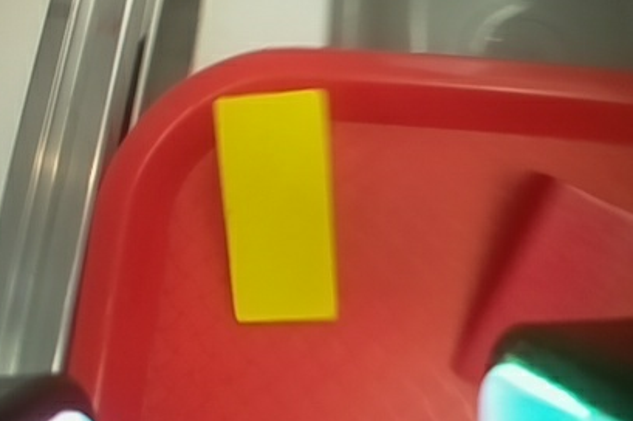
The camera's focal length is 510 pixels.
Question: What's the camera's distance to the yellow block?
Options: 4.2 centimetres | 14.2 centimetres | 7.8 centimetres | 26.0 centimetres
Answer: 14.2 centimetres

Question: width of the yellow block?
Options: 2.0 centimetres | 3.1 centimetres
Answer: 3.1 centimetres

Question: If you measured the yellow block with a tape, what would you get along its longest side?
Options: 10.3 centimetres | 6.4 centimetres
Answer: 6.4 centimetres

